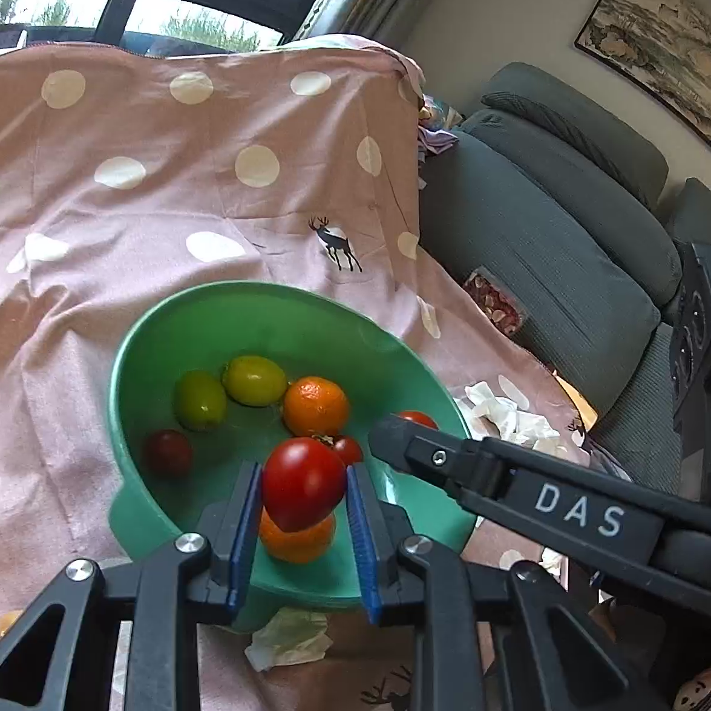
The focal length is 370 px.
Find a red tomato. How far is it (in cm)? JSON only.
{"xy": [302, 483], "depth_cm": 10.8}
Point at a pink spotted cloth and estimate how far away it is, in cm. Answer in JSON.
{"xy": [13, 204], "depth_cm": 27.3}
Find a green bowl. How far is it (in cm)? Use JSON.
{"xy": [202, 327], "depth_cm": 22.4}
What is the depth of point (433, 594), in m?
0.060
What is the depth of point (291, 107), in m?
0.465
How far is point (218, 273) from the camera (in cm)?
33.5
